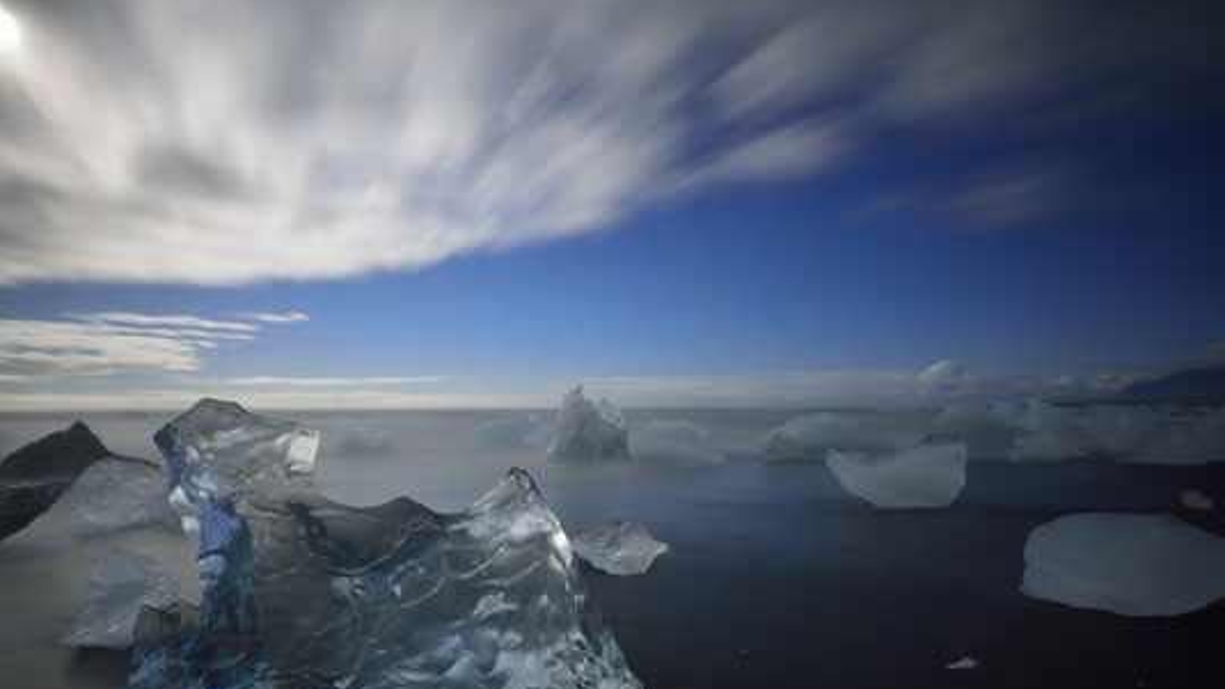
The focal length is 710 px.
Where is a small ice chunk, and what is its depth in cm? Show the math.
Pixel: (903, 474)
Opposite edges: (836, 477), (965, 474)
Apparent span = sqrt((965 - 836)**2 + (477 - 474)**2) = 129 px
Physical span ~ 78.0 cm
Distance = focal length * physical span / apparent span = 710 * 78.0 / 129 = 429.3 cm
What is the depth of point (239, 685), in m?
1.77
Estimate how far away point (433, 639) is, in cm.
180.8
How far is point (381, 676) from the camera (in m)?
1.76
